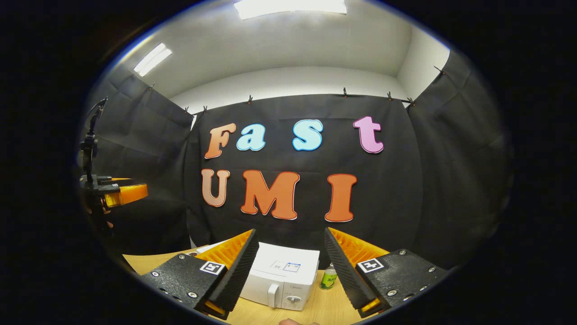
[request] Depth of the spot at pixel (x=336, y=64) from the viewer? In millimetres, please.
[reply] 1684 mm or so.
[request] Tell me which of the spot at pixel (x=209, y=70) and the spot at pixel (x=196, y=141) is more distant from the lens.
[reply] The more distant is the spot at pixel (x=209, y=70).
[request] distance camera the spot at pixel (x=222, y=233)
In millimetres, please.
[reply] It's about 884 mm away.
[request] Is the gap between the camera and the spot at pixel (x=327, y=223) smaller than 2000 mm?
[reply] yes
[request] I need to know if the spot at pixel (x=225, y=114) is closer than 1900 mm to the camera.
[reply] yes
[request] What's the z-distance of the spot at pixel (x=352, y=246) from the camera? In millimetres, please.
[reply] I'd say 98 mm.
